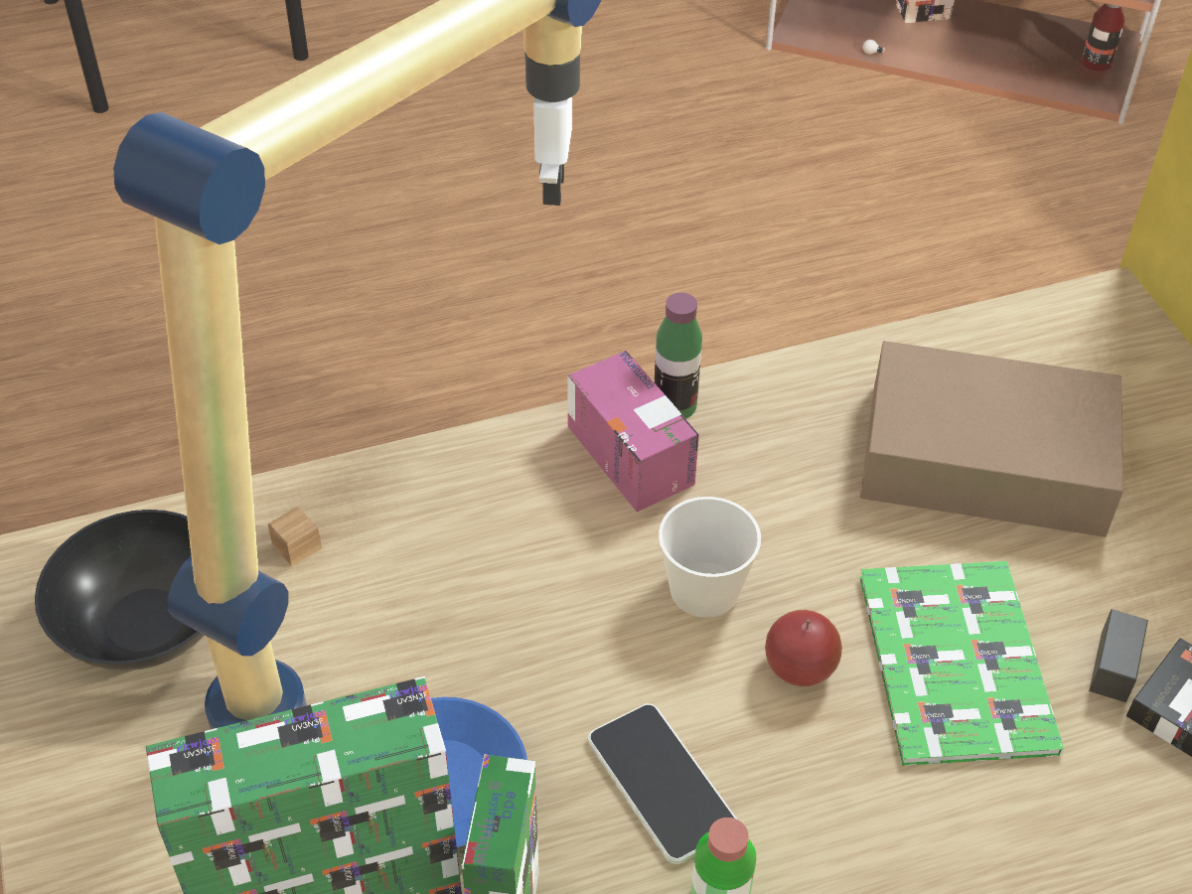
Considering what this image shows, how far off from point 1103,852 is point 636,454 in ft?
1.739

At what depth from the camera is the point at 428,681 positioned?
145.5cm

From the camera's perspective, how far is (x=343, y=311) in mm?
2651

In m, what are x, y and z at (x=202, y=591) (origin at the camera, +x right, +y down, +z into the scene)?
(-0.302, 0.111, 1.268)

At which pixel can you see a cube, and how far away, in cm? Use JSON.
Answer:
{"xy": [294, 535], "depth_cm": 152.0}

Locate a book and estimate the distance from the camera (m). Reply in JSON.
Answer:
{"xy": [959, 664], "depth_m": 1.459}

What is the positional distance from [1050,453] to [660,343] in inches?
15.05

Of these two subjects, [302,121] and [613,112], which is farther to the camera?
[613,112]

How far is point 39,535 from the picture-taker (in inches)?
61.40

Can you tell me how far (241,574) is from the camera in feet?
4.123

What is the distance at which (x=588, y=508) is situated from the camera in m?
1.588

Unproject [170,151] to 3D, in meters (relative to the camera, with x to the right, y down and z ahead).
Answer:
(-0.262, -0.182, 1.018)

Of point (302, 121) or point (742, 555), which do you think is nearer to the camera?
point (302, 121)

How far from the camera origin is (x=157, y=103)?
3006 mm

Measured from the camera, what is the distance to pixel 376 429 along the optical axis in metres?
2.482

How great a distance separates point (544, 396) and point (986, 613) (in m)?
1.144

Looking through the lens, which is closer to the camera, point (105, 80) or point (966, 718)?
point (966, 718)

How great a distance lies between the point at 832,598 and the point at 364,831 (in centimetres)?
55.4

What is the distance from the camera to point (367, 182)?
112.78 inches
